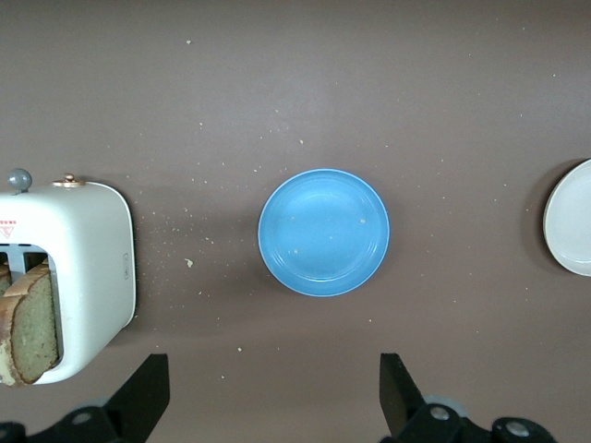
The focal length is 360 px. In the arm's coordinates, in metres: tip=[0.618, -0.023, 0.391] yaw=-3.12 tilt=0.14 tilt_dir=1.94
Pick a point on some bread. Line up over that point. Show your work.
Bread: pixel (28, 316)
Spot straight below the gripper: (279, 210)
Gap right in the image ≈ -0.252 m
Gap up in the image ≈ -0.064 m
Image right, in the arm's axes = (cos(yaw), sin(yaw)) = (cos(-3.12), sin(-3.12)) = (-1.000, -0.022)
Image up, in the arm's axes = (-sin(yaw), cos(yaw)) = (0.022, -1.000)
Move = gap right × image right + gap up × image up = -0.252 × (-1.000, -0.022) + (-0.064) × (0.022, -1.000) = (0.251, 0.070) m
Target = tip + move = (0.618, -0.023) + (0.251, 0.070) = (0.869, 0.047) m
Length of the move = √(0.251² + 0.070²) = 0.261 m
Lined up to begin with (within 0.02 m)? 0.261 ≥ 0.02, so no
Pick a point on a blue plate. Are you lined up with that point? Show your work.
Blue plate: pixel (323, 223)
Spot straight below the gripper: (279, 210)
Gap right in the image ≈ 0.068 m
Gap up in the image ≈ -0.023 m
Image right, in the arm's axes = (cos(yaw), sin(yaw)) = (cos(-3.12), sin(-3.12)) = (-1.000, -0.022)
Image up, in the arm's axes = (-sin(yaw), cos(yaw)) = (0.022, -1.000)
Move = gap right × image right + gap up × image up = 0.068 × (-1.000, -0.022) + (-0.023) × (0.022, -1.000) = (-0.069, 0.022) m
Target = tip + move = (0.618, -0.023) + (-0.069, 0.022) = (0.549, -0.001) m
Length of the move = √((-0.069)² + 0.022²) = 0.072 m
Lined up (within 0.02 m)? 0.072 ≥ 0.02, so no
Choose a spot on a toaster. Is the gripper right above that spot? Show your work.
Toaster: pixel (70, 221)
Spot straight below the gripper: (279, 210)
Gap right in the image ≈ -0.229 m
Gap up in the image ≈ 0.020 m (as if seen from straight overhead; perspective puts the point's pixel below the landing spot)
Image right, in the arm's axes = (cos(yaw), sin(yaw)) = (cos(-3.12), sin(-3.12)) = (-1.000, -0.022)
Image up, in the arm's axes = (-sin(yaw), cos(yaw)) = (0.022, -1.000)
Move = gap right × image right + gap up × image up = -0.229 × (-1.000, -0.022) + 0.020 × (0.022, -1.000) = (0.229, -0.015) m
Target = tip + move = (0.618, -0.023) + (0.229, -0.015) = (0.847, -0.038) m
Length of the move = √(0.229² + (-0.015)²) = 0.229 m
Lined up (within 0.02 m)? 0.229 ≥ 0.02, so no
